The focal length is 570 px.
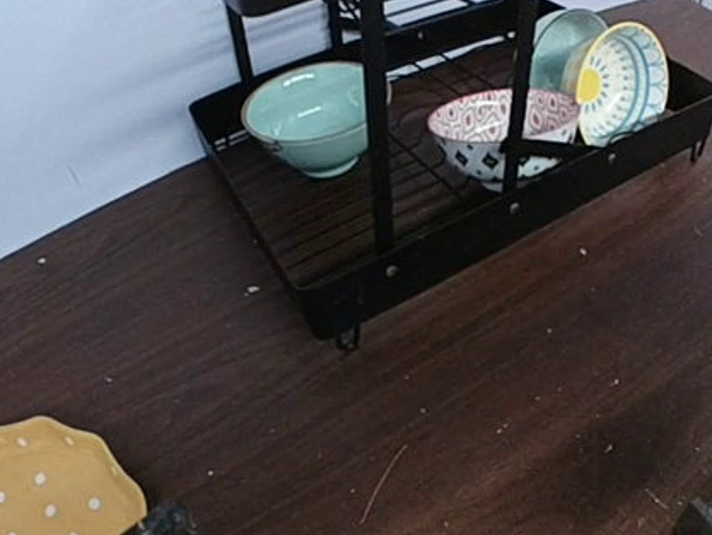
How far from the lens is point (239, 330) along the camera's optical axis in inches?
15.88

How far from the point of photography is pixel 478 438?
1.095ft

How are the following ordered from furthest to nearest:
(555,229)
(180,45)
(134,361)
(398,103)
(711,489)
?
(398,103) > (180,45) > (555,229) > (134,361) > (711,489)

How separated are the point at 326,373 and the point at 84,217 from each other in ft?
0.96

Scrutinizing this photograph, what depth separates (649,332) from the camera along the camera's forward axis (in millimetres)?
362

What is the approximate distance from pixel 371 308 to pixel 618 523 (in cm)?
20.2

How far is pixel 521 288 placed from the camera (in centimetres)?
39.9

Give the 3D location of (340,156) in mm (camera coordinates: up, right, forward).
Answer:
(84, -12, 433)

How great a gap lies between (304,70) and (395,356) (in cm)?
26.1

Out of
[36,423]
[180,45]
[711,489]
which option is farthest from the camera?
[180,45]

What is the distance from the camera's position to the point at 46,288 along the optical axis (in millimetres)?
450

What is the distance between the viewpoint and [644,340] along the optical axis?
0.36 meters

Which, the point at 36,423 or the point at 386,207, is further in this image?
the point at 36,423

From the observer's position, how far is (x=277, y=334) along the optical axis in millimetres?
398

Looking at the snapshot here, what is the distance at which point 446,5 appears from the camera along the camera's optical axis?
56.8cm

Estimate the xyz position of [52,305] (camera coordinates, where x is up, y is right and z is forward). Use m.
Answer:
(-0.033, -0.255, 0.438)

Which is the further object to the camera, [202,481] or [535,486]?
[202,481]

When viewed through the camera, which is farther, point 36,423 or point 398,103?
point 398,103

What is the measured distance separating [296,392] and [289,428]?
2.5 centimetres

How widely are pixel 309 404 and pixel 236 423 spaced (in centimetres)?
5.0

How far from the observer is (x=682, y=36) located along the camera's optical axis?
24.19 inches

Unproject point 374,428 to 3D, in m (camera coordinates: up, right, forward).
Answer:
(-0.099, 0.010, 0.346)

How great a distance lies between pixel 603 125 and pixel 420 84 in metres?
0.19
